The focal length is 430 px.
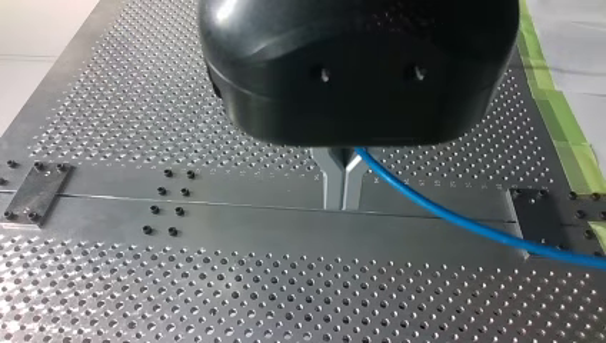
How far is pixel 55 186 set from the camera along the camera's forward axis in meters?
0.557

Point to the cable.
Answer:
[443, 215]

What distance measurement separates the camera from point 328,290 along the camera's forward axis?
1.556ft

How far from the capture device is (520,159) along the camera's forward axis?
603 mm

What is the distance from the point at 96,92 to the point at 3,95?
0.167 m

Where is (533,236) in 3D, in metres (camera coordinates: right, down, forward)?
(0.268, 0.061, 0.518)

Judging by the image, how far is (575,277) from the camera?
0.488m

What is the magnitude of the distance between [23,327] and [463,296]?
1.514ft

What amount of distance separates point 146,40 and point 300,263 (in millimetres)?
526

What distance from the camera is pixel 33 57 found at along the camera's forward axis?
76.6 cm

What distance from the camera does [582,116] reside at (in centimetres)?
66.3

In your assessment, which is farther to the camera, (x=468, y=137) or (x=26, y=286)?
(x=468, y=137)

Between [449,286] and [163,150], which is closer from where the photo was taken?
[449,286]

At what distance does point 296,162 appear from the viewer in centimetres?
59.4

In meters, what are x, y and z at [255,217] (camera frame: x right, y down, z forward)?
(-0.065, 0.041, 0.534)

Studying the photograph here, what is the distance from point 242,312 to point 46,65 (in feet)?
1.951

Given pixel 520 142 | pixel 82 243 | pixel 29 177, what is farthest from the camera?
pixel 520 142

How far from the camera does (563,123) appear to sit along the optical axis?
0.650 metres
